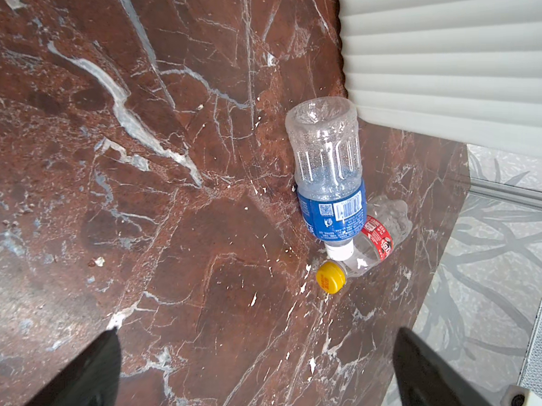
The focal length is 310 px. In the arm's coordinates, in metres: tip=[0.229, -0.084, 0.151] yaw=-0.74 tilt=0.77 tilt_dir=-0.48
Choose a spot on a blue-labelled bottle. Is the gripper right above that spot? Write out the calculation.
Blue-labelled bottle: pixel (320, 121)
Spot straight below the gripper: (94, 207)
Offset right in the picture ≈ 0.173 m
Offset up in the picture ≈ 0.037 m
Picture right, in the arm's axes = (cos(yaw), sin(yaw)) = (cos(-0.74), sin(-0.74)) = (0.738, -0.674)
Picture up, in the arm's axes = (-sin(yaw), cos(yaw)) = (0.674, 0.738)
Move = offset right * picture right + offset up * picture up = 0.173 * (0.738, -0.674) + 0.037 * (0.674, 0.738) = (0.153, -0.089) m
New position = tip + move = (0.229, -0.084) + (0.153, -0.089) = (0.382, -0.173) m
Length of the move = sqrt(0.153^2 + (-0.089)^2) = 0.177 m
Lined up (within 0.02 m)? 0.177 >= 0.02, so no
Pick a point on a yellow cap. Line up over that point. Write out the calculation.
Yellow cap: pixel (329, 275)
Spot straight below the gripper: (94, 207)
Offset right in the picture ≈ 0.209 m
Offset up in the picture ≈ -0.123 m
Picture right, in the arm's axes = (cos(yaw), sin(yaw)) = (cos(-0.74), sin(-0.74)) = (0.738, -0.674)
Picture up, in the arm's axes = (-sin(yaw), cos(yaw)) = (0.674, 0.738)
Move = offset right * picture right + offset up * picture up = 0.209 * (0.738, -0.674) + (-0.123) * (0.674, 0.738) = (0.071, -0.232) m
New position = tip + move = (0.229, -0.084) + (0.071, -0.232) = (0.300, -0.316) m
Length of the move = sqrt(0.071^2 + (-0.232)^2) = 0.243 m
Lined up before the move (within 0.02 m)? 0.243 >= 0.02, so no
